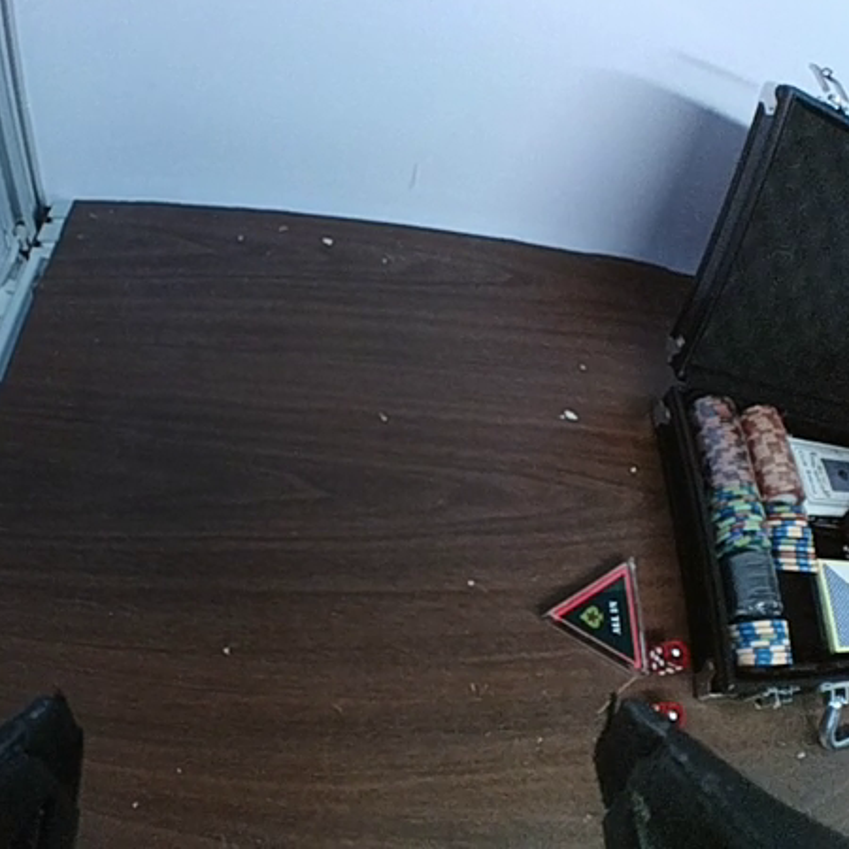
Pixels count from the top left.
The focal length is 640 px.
Prompt: Determine the axial distance between the fingertips and the red-edged triangular marker. [cm]
Response: Around 18 centimetres

Prompt: My fingers vs the red-edged triangular marker: how far apart, left to right, in cm?
Response: 14 centimetres to the right

